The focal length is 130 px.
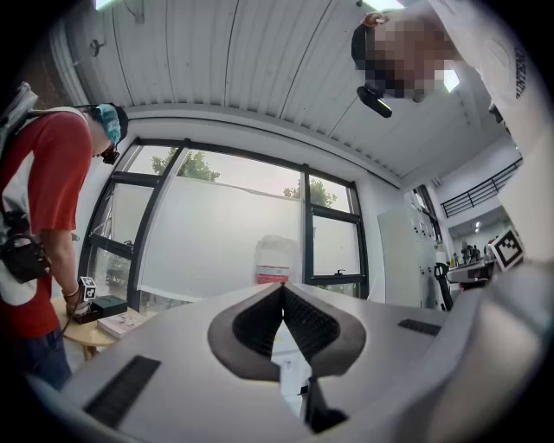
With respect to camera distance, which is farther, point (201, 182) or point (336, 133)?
point (336, 133)

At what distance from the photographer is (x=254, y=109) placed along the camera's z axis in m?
1.300

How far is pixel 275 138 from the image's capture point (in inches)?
55.63

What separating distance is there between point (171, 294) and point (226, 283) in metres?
0.539

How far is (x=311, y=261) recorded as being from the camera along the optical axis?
1.303 m

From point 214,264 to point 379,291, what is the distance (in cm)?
183.2

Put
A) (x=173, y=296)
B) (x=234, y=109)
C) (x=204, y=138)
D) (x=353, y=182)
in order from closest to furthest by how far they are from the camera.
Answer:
(x=173, y=296)
(x=234, y=109)
(x=204, y=138)
(x=353, y=182)

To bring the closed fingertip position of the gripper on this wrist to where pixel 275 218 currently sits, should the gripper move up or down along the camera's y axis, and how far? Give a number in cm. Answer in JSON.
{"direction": "up", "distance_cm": 8.4}

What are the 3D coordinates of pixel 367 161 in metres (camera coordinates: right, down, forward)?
(1.376, -0.933, 1.699)

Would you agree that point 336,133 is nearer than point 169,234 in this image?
No

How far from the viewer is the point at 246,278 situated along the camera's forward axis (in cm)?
115.9

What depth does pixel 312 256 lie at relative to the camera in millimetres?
1323

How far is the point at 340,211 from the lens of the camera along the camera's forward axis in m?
1.636

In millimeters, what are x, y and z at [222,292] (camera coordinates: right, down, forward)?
(-521, 652, 1060)

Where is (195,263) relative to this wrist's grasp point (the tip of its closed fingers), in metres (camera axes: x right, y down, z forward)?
(-0.788, 0.342, 0.958)

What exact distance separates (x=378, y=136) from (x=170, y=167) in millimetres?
2717

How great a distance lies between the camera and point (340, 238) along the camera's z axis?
1558 millimetres

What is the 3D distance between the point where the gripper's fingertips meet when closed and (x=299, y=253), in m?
0.660

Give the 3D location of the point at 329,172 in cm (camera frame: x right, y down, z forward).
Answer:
(76.8, -74.2, 184.7)

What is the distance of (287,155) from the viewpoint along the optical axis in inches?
63.98

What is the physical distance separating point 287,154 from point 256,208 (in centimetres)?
86.1

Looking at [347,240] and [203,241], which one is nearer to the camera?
[203,241]

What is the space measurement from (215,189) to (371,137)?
2189mm

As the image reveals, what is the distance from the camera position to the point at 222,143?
146.7cm

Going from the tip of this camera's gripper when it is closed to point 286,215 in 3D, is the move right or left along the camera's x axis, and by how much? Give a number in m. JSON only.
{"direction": "right", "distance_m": 0.075}

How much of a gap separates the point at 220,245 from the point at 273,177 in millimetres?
1030

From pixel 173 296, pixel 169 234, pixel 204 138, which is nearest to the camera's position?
pixel 173 296
